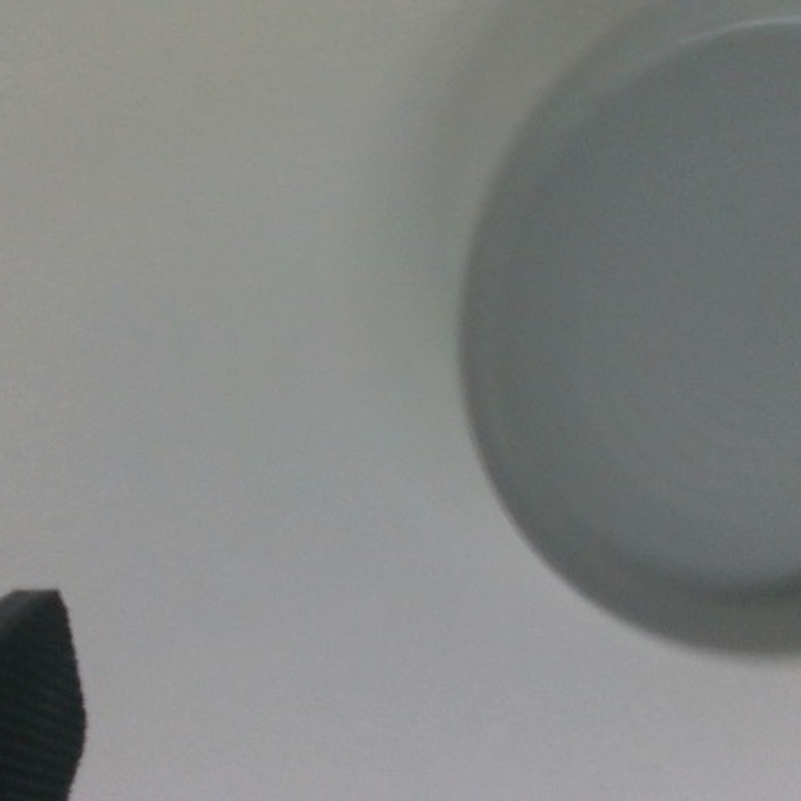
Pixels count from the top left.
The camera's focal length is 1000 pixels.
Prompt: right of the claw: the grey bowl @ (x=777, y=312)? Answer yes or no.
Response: yes

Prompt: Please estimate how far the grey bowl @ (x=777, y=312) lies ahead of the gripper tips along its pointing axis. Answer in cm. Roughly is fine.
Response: 18 centimeters

